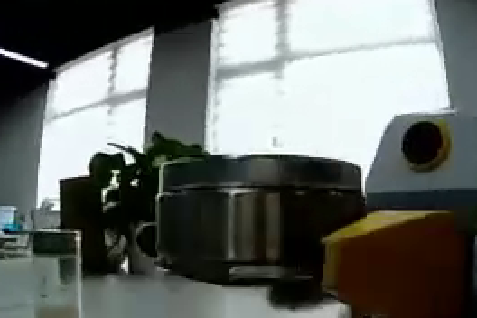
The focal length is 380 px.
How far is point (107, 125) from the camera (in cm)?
331.9
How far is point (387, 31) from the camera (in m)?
2.282
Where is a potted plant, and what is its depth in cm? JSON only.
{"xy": [125, 170], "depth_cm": 92.6}
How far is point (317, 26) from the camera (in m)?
2.493
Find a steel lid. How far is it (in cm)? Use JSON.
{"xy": [253, 170], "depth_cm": 8.2}
